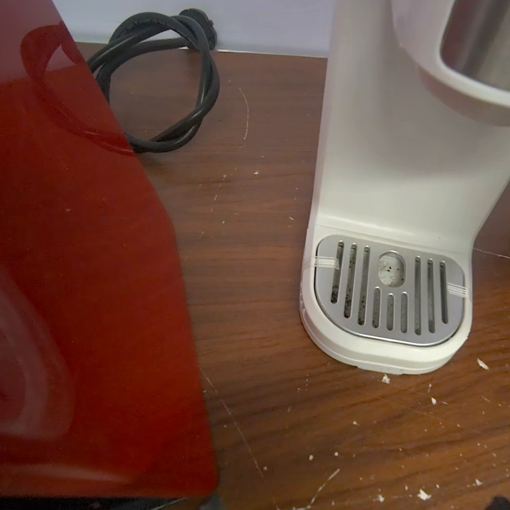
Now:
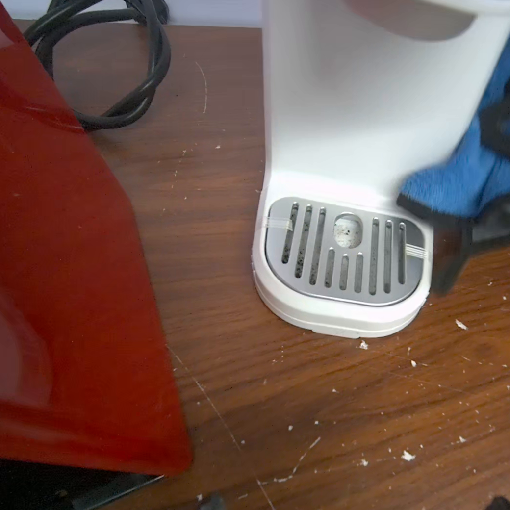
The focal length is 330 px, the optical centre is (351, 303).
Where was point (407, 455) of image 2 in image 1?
[423, 494]
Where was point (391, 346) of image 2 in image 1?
[412, 382]
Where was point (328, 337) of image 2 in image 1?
[352, 368]
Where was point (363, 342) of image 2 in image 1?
[385, 376]
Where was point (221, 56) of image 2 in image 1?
[263, 83]
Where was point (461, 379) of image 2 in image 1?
[480, 421]
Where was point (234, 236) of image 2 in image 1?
[266, 262]
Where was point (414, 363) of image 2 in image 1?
[434, 400]
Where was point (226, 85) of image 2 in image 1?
[266, 111]
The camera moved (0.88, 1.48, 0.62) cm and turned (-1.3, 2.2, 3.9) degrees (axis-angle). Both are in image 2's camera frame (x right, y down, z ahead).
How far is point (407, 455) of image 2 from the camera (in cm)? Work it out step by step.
Same point in image 1: (423, 494)
Lens distortion: small, but non-square pixels can throw off triangulation
Depth by eye ≈ 18.3 cm
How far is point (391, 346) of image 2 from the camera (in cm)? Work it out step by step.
Same point in image 1: (412, 382)
Lens distortion: small, but non-square pixels can throw off triangulation
Depth by eye ≈ 21.2 cm
